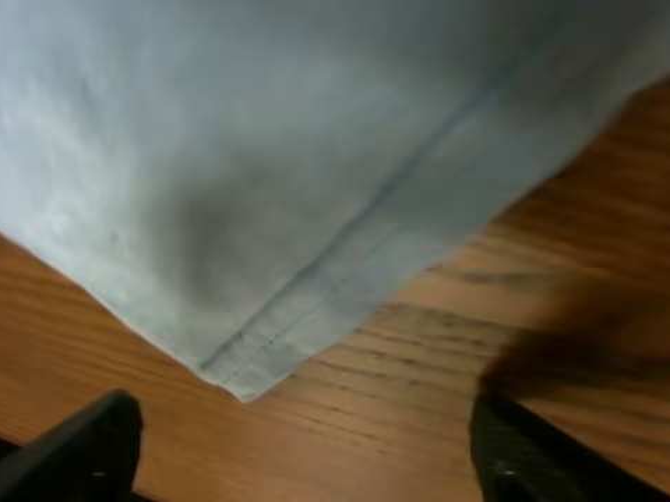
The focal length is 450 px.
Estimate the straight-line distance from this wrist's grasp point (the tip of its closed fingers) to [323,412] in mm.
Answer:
30

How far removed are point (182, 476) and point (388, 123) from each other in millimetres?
179

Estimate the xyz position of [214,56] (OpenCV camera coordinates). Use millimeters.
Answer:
(-18, -29, 67)

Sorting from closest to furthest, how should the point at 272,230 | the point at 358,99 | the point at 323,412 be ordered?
1. the point at 358,99
2. the point at 272,230
3. the point at 323,412

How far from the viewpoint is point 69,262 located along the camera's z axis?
0.362 feet

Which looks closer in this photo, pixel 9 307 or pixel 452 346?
pixel 452 346

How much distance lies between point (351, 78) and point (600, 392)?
3.01 inches

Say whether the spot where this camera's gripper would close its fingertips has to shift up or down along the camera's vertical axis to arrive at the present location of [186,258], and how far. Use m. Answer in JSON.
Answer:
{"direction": "up", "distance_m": 0.033}

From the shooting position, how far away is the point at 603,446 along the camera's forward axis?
0.101 m

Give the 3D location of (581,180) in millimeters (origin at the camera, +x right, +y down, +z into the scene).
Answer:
(34, -10, 66)

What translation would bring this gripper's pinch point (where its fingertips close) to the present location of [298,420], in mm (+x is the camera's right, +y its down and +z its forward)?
(-4, 14, 35)

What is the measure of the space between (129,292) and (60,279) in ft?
0.074

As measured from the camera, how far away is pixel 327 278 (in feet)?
0.296

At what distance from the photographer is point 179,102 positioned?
0.073m

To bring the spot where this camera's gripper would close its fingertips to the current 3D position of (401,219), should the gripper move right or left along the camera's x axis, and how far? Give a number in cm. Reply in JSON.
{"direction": "right", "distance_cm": 1.8}

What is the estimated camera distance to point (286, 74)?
2.60 inches

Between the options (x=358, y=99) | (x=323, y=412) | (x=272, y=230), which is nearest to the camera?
(x=358, y=99)

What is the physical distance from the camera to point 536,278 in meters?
0.078

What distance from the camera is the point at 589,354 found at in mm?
86

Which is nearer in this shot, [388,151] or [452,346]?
[388,151]

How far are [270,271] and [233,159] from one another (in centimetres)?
2.6

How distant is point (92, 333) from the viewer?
0.131 m

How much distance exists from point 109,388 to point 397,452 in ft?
0.324

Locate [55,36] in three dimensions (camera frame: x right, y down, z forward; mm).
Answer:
(-46, -36, 71)

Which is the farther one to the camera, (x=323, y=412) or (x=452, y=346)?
(x=323, y=412)

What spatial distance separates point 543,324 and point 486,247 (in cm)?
2.0

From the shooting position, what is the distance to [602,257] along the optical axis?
73 millimetres
